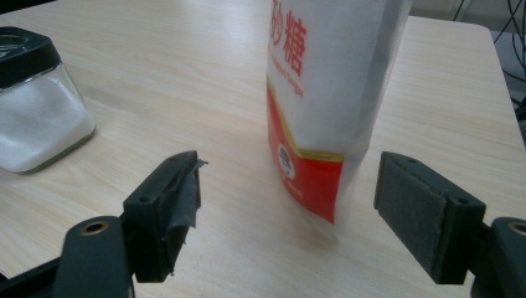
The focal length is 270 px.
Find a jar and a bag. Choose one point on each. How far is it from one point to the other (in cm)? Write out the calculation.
Jar: pixel (39, 104), depth ≈ 19.1 cm
Bag: pixel (323, 81), depth ≈ 10.7 cm
Gap across the image ≈ 18.4 cm
Depth gap = 19.1 − 10.7 = 8.4 cm
Total distance = √(gap across the image² + depth gap²) = √(18.4² + 8.4²) = 20.2 cm
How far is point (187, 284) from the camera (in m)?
0.148
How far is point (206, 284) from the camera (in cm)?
14.8
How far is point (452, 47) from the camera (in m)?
0.381
